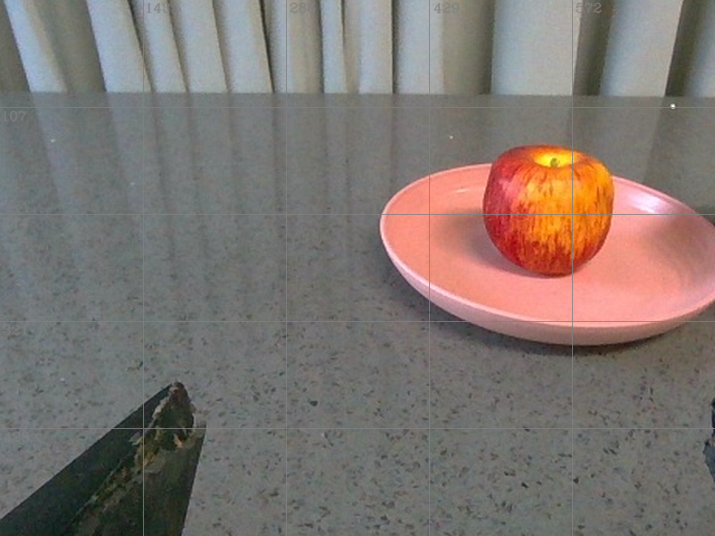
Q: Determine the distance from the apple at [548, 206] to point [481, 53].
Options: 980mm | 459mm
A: 459mm
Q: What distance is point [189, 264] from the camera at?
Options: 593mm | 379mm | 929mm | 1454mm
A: 379mm
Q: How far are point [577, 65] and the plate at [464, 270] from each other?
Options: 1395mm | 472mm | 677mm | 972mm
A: 472mm
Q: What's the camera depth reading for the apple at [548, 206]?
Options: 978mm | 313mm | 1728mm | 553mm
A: 313mm
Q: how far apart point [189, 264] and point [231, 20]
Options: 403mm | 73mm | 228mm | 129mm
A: 403mm
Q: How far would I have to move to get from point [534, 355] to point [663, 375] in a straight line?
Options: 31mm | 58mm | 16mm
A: 58mm
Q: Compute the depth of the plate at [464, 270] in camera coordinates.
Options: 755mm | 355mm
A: 355mm
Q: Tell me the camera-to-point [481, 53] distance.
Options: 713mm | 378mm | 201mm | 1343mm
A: 713mm
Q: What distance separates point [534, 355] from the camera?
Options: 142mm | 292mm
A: 292mm
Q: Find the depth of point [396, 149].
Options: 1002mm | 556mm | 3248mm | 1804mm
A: 556mm
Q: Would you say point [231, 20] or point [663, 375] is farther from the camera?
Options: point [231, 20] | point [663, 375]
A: point [231, 20]
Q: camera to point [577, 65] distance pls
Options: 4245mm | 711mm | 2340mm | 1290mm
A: 711mm
